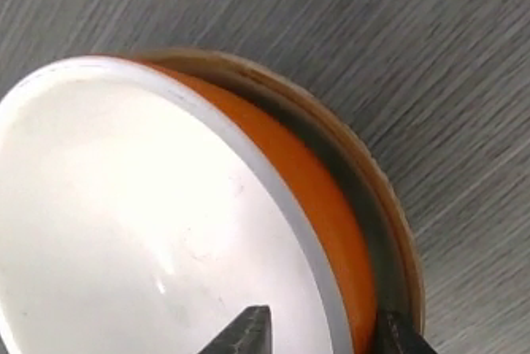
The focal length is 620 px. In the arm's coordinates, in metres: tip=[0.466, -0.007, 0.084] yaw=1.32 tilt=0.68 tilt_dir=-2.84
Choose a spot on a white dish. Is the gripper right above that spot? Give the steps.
White dish: pixel (134, 221)
Going straight down, the gripper lands at: (402, 247)
Offset right in the image ≈ -0.068 m
Offset up in the image ≈ 0.015 m
Image right, in the arm's axes = (cos(yaw), sin(yaw)) = (cos(1.32), sin(1.32)) = (0.248, 0.969)
Image up, in the arm's axes = (-sin(yaw), cos(yaw)) = (-0.969, 0.248)
Move = offset right * image right + offset up * image up = -0.068 * (0.248, 0.969) + 0.015 * (-0.969, 0.248) = (-0.031, -0.062) m
Target = tip + move = (0.466, -0.007) + (-0.031, -0.062) = (0.435, -0.069) m
Length of the move = sqrt((-0.031)^2 + (-0.062)^2) = 0.069 m
Lined up (within 0.02 m)? 0.069 >= 0.02, so no
